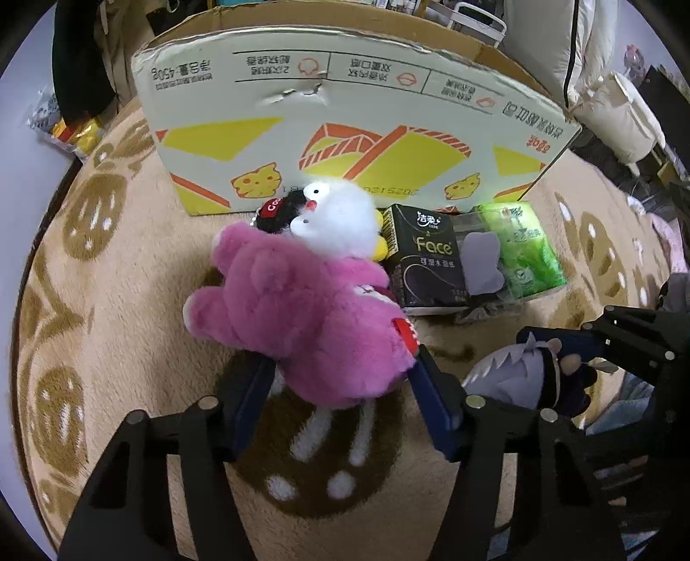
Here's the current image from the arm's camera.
In reality, the pink plush bear is 0.053 m wide.
The camera's distance to the cardboard box at 331,88 comes out to 0.085 m.
